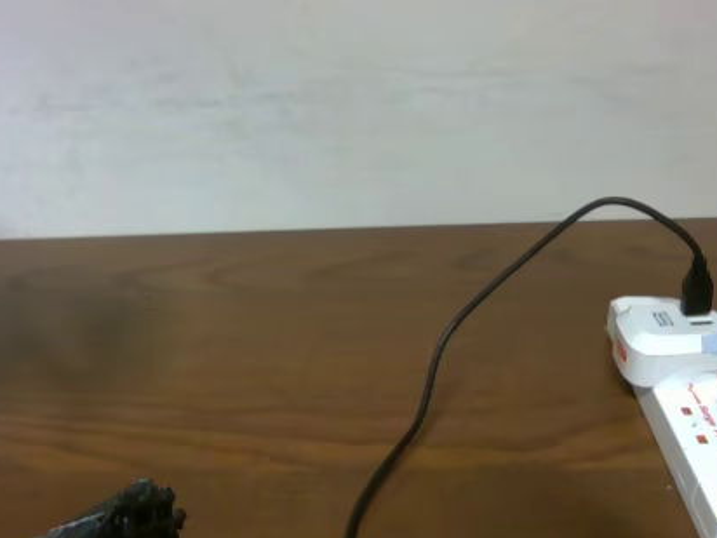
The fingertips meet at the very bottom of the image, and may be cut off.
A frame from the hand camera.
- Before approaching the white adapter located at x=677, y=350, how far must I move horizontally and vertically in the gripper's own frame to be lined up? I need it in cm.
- 14.0 cm to the right, then 8.4 cm down
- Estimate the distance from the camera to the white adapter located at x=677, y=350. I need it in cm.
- approximately 32.4 cm
